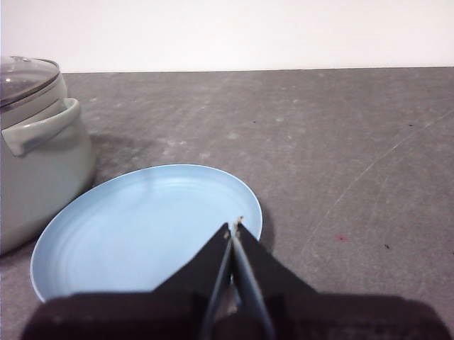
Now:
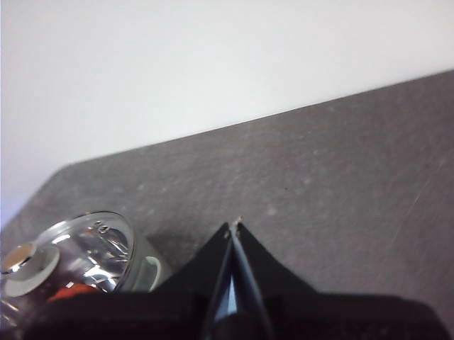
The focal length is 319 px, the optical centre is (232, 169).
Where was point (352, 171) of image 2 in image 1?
[330, 119]
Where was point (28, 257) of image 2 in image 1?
out of view
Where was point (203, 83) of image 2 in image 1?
[195, 13]
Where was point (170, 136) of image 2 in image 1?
[144, 67]
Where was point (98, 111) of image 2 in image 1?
[72, 16]
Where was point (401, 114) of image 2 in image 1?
[392, 87]
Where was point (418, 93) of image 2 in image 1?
[412, 76]
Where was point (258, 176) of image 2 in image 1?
[227, 109]
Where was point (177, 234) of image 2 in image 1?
[117, 139]
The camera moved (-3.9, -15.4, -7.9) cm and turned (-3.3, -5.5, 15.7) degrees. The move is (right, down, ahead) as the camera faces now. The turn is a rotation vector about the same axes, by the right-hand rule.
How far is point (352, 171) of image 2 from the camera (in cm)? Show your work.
Same point in image 1: (330, 119)
Lens distortion: small
With the camera's turn undone = (330, 119) rotated by (3.3, 5.5, -15.7) degrees = (345, 68)
Disparity in y = 68 - 171 = -103 px
Pixels from centre = 68 - 169 = -101 px
Depth = (focal length * move down - pixels from centre * move ahead) / disparity = (319 * (-15.4) - (-101) * (-7.9)) / (-103) = (-4912.6 - 797.9) / (-103) = -5710.5 / (-103) = 55.4 cm
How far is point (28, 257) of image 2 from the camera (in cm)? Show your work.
Same point in image 1: out of view, so can't triangulate
Depth by eye ~ 37.3 cm
